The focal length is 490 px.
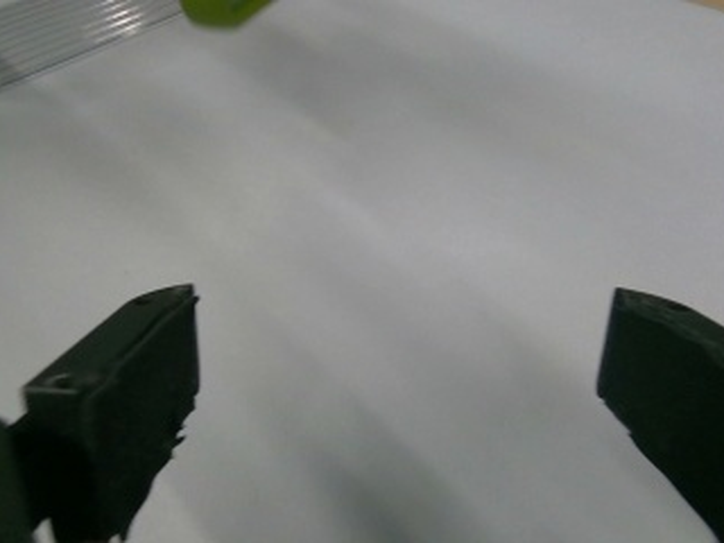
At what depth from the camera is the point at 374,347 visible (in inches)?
6.59

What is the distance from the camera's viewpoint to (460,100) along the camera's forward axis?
0.833 feet

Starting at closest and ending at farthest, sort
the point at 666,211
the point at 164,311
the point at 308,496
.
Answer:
the point at 164,311, the point at 308,496, the point at 666,211

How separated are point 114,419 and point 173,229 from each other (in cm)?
15.0

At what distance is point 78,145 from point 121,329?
203mm

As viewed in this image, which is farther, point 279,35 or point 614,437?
point 279,35

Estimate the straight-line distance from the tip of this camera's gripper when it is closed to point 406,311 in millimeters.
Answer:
65

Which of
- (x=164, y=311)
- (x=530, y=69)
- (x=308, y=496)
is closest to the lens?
(x=164, y=311)

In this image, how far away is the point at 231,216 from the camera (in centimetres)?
20.5

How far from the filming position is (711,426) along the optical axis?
0.070 metres

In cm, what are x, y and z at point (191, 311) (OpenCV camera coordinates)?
(-3.1, 0.7, 8.8)

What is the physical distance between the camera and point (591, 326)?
171 mm

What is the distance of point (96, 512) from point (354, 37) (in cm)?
29.2

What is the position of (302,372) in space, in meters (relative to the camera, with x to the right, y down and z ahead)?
(-0.020, 0.033, 0.162)

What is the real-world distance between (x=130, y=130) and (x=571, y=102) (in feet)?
0.732

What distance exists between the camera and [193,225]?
202 mm

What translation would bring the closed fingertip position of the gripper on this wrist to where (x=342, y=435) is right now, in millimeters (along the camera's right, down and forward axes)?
(-12, 43, 36)

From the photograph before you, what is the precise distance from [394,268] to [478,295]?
0.032 meters

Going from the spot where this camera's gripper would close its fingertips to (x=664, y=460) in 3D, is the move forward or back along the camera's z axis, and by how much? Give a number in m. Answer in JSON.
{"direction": "back", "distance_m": 0.033}

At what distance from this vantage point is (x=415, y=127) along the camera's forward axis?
0.789 feet

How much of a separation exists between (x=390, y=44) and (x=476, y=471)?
0.243 m

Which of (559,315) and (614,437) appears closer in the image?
(614,437)

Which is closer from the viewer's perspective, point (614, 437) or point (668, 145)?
point (614, 437)

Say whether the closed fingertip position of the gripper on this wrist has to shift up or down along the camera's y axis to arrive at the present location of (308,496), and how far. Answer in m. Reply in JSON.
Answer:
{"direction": "down", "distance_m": 0.057}

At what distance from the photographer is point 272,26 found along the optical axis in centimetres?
30.6

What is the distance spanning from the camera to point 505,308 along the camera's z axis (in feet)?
0.578

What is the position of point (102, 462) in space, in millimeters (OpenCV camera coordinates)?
(-33, 24, 61)
